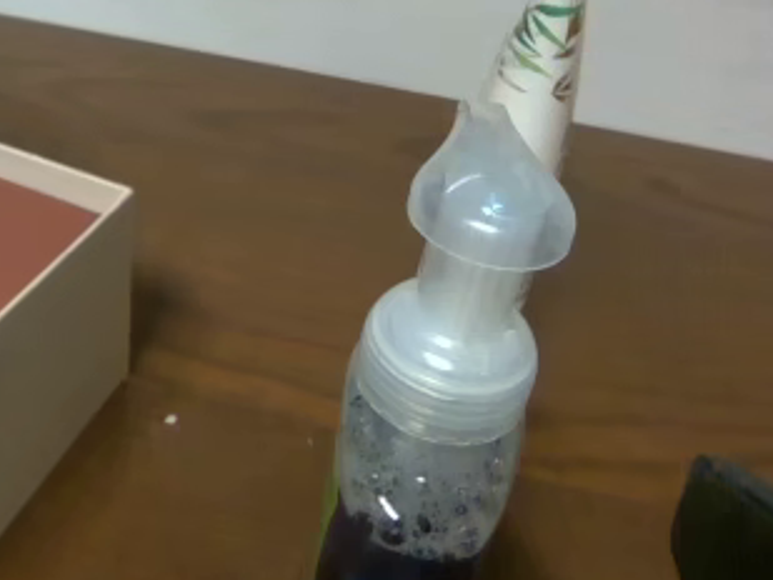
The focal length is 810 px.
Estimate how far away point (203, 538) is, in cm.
28.2
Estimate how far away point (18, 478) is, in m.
0.273
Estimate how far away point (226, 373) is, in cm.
34.8
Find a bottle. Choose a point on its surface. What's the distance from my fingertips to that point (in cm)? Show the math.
Where the fingertips would meet: at (270, 517), depth ≈ 9.5 cm
Bottle: at (444, 358), depth ≈ 17.0 cm
Forward = object depth - fingertip depth = 17.0 - 9.5 = 7.5 cm
Right of the fingertips ≈ 3.6 cm
Down from the fingertips ≈ -0.6 cm
Total distance = sqrt(forward^2 + right^2 + down^2) = sqrt(7.5^2 + 3.6^2 + (-0.6)^2) = 8.3 cm
